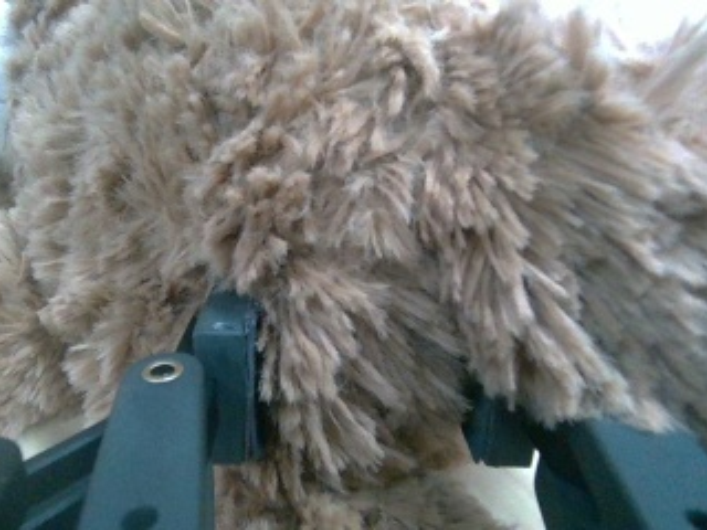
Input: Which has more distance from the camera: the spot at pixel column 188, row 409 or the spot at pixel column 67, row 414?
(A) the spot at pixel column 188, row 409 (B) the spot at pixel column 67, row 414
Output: (B)
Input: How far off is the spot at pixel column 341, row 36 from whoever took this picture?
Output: 3 inches
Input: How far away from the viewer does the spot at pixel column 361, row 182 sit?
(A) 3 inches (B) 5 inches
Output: (A)
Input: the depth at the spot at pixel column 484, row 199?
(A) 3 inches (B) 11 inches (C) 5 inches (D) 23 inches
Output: (A)
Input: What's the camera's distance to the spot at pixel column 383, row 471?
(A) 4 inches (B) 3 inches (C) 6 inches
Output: (B)
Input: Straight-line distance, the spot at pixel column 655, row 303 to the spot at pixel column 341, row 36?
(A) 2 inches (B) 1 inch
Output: (A)
